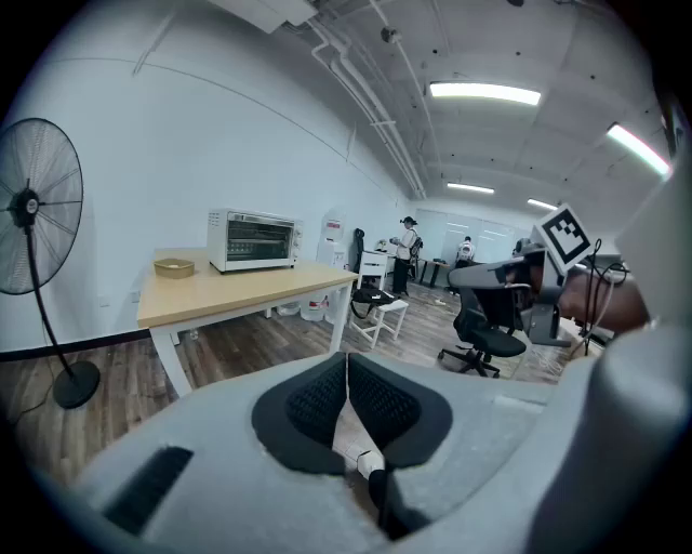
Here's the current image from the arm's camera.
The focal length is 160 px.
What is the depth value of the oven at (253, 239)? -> About 673 millimeters.
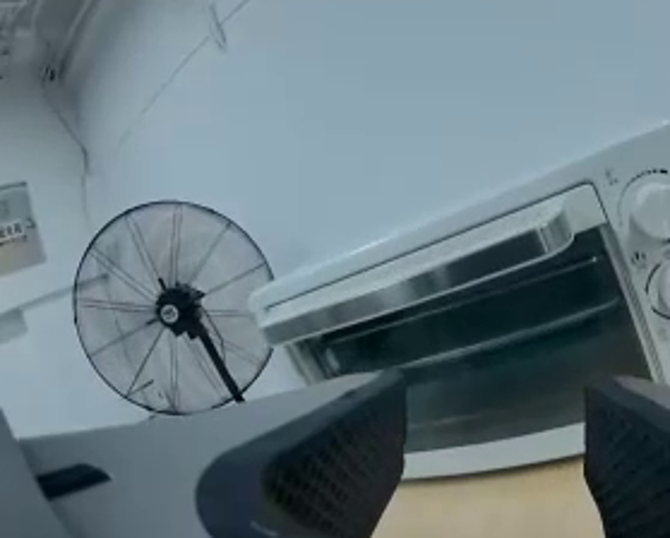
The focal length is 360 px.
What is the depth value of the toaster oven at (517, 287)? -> About 280 millimeters.
